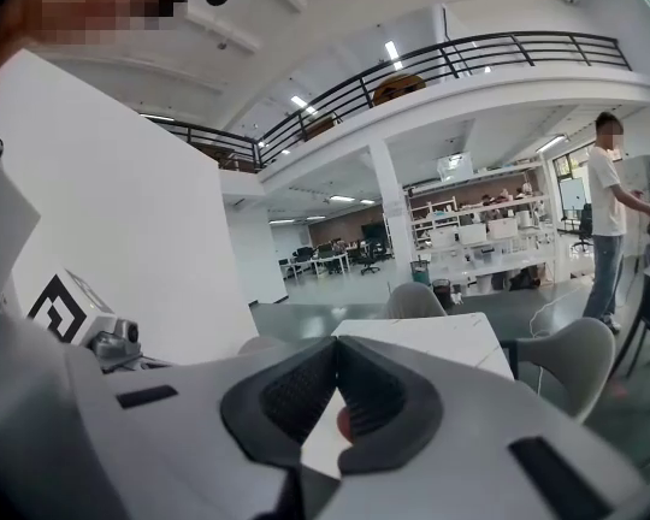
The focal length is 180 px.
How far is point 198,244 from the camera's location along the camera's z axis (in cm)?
106.8

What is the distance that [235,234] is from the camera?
171.25 inches

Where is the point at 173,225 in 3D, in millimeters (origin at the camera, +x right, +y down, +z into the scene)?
(-924, -197, 929)

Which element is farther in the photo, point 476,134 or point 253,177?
point 253,177

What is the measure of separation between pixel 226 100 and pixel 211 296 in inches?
221.21

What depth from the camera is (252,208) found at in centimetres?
476.3

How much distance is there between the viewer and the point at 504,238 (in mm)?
1558

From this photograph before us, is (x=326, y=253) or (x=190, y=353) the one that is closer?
(x=190, y=353)

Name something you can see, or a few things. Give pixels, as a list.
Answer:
- person (609, 217)

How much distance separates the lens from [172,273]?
0.878 m

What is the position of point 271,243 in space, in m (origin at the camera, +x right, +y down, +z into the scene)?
(-1.548, -0.461, 5.150)

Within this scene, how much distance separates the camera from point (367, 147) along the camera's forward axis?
2.239 meters

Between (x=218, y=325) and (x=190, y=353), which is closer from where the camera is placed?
(x=190, y=353)

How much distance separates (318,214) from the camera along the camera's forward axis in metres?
5.978

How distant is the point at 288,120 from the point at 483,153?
430.2cm

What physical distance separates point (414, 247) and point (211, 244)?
2.338 m

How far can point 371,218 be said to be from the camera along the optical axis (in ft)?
19.710

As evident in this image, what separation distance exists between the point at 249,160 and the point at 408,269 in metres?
3.910
